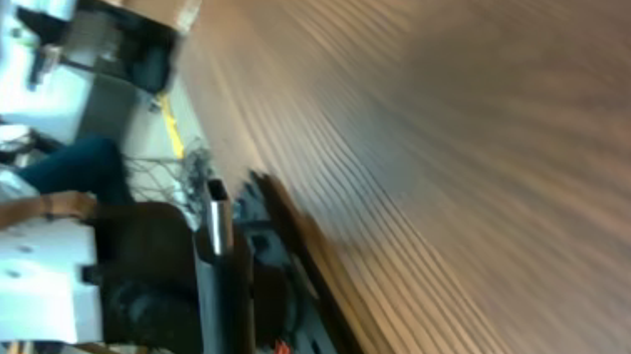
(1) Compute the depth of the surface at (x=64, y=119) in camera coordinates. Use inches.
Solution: 129.6 inches, roughly.
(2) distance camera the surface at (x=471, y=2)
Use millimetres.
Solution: 355 millimetres.
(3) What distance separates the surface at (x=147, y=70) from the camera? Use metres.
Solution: The surface at (x=147, y=70) sits about 3.541 metres away.
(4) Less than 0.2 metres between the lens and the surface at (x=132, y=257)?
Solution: nope
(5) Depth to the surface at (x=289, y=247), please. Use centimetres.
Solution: About 42.4 centimetres.
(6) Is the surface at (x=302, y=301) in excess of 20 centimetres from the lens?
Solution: yep
